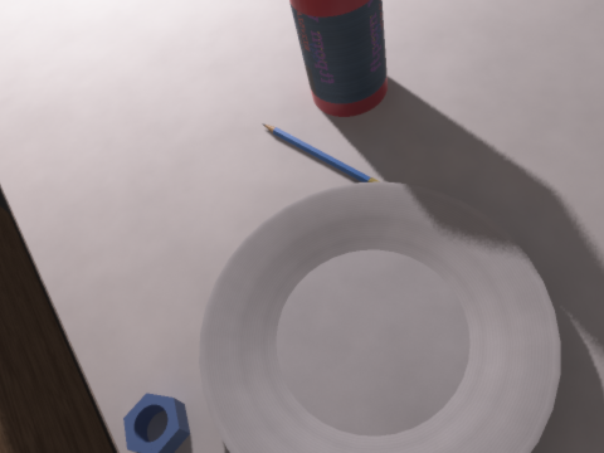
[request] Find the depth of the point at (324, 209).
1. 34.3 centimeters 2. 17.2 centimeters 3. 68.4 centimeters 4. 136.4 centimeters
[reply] 1.
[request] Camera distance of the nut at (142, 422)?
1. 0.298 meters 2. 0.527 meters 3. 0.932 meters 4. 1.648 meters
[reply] 1.
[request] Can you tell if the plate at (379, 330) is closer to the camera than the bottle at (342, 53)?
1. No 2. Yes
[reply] 2.
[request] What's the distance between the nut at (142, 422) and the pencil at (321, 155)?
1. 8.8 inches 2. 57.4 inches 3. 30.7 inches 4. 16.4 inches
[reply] 1.
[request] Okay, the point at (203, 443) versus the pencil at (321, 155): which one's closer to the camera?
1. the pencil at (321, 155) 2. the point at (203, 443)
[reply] 2.
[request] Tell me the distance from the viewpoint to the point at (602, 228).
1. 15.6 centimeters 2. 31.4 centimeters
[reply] 2.
